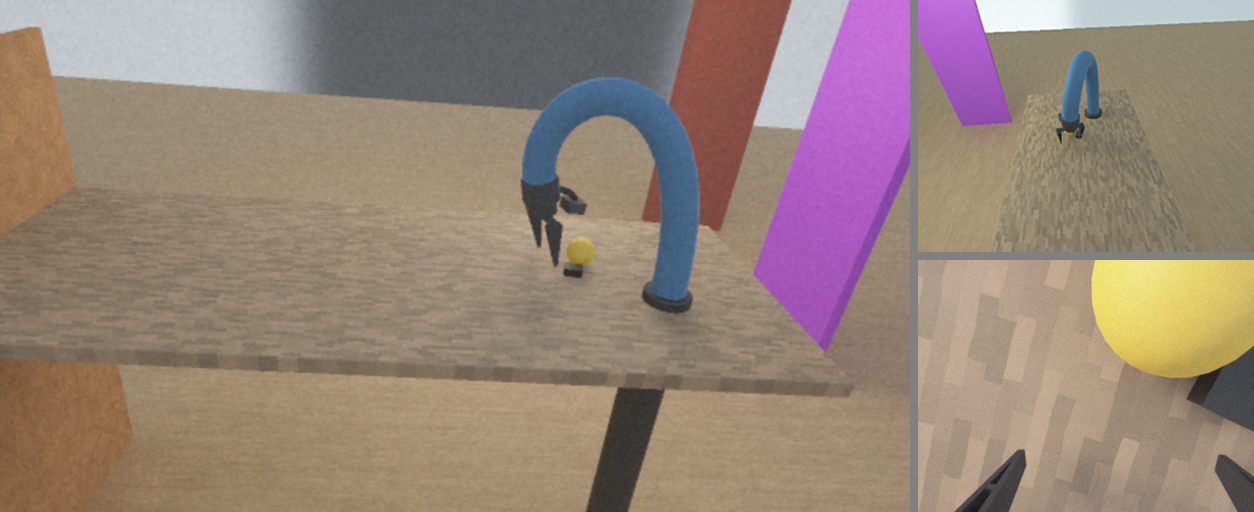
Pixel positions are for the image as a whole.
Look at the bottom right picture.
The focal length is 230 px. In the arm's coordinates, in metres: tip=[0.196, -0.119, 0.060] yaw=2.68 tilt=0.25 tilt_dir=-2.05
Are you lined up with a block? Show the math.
Block: at (1242, 387)
Spot straight below the gripper: (1117, 447)
Gap right in the image ≈ 0.047 m
Gap up in the image ≈ 0.033 m
Image right, in the arm's axes = (cos(yaw), sin(yaw)) = (cos(2.68), sin(2.68)) = (-0.895, 0.445)
Image up, in the arm's axes = (-sin(yaw), cos(yaw)) = (-0.445, -0.895)
Move = gap right * image right + gap up * image up = 0.047 * (-0.895, 0.445) + 0.033 * (-0.445, -0.895) = (-0.057, -0.009) m
Target = tip + move = (0.196, -0.119) + (-0.057, -0.009) = (0.139, -0.128) m
Distance to move = sqrt((-0.057)^2 + (-0.009)^2) = 0.058 m
Lined up (within 0.02 m)? 0.058 >= 0.02, so no
